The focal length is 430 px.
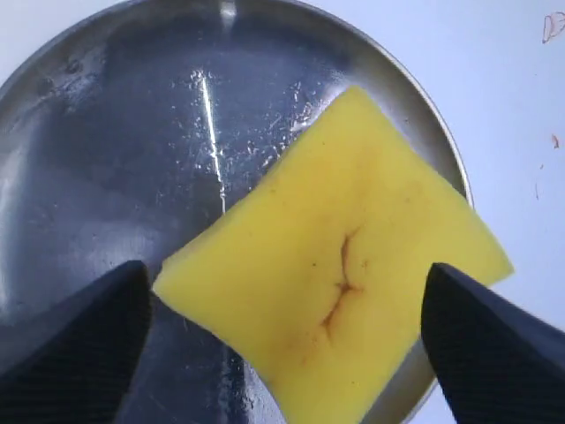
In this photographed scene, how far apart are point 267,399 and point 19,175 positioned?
17.5 centimetres

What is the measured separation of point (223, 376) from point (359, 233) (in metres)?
0.113

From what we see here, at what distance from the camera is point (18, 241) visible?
227 mm

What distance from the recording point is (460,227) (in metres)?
0.186

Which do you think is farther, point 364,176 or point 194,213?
point 194,213

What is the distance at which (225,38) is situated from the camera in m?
0.236

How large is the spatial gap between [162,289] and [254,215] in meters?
0.047

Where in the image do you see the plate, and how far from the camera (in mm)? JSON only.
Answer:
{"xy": [107, 160], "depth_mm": 232}

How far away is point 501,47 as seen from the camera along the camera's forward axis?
0.848ft

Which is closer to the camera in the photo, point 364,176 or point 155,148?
point 364,176

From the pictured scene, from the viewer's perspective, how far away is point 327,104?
0.243 m

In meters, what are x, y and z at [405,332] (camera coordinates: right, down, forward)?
(0.052, 0.058, 0.184)

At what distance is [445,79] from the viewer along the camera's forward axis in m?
0.254

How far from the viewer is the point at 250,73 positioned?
0.785 ft

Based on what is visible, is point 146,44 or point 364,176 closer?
point 364,176

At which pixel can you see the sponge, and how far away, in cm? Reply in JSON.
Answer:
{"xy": [344, 275], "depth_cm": 18.5}

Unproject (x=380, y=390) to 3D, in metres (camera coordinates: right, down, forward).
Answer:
(0.042, 0.082, 0.183)

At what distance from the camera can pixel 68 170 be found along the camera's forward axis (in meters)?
0.231

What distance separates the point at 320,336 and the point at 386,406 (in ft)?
0.268
